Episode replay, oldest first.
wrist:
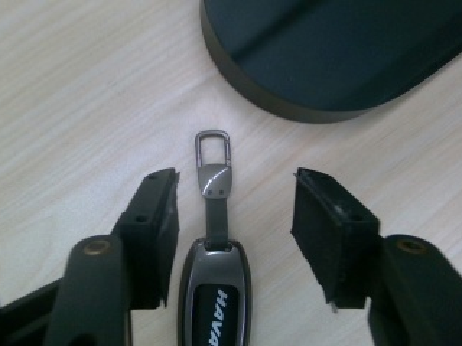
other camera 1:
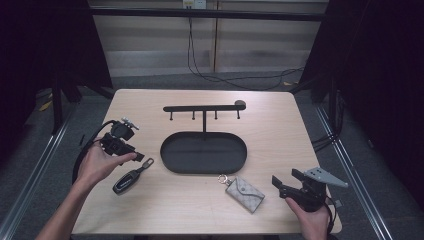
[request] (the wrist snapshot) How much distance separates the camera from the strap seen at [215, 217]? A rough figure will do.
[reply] 18 centimetres
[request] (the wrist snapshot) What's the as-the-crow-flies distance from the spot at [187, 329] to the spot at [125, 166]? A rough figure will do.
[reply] 10 centimetres
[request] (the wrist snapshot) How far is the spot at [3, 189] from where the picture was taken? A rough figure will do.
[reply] 18 centimetres
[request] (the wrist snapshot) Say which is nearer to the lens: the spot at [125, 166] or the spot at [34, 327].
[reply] The spot at [34, 327]
